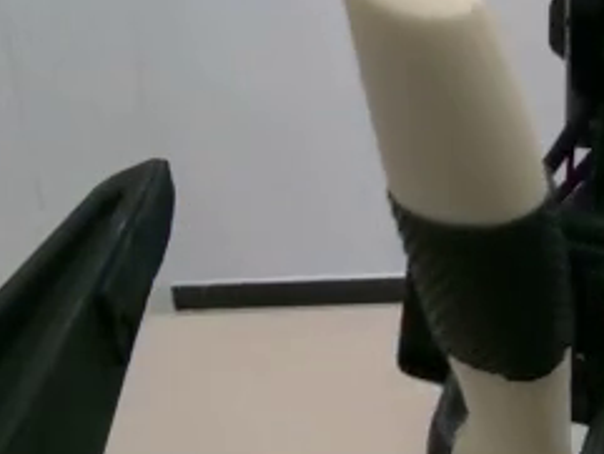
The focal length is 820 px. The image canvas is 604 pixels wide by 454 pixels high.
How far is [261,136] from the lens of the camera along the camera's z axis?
1184 millimetres

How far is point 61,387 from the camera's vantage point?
0.091 metres

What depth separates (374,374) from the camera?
80.0 centimetres

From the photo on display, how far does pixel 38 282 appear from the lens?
0.331 ft

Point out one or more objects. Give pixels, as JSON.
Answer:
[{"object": "handle", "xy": [437, 68]}]
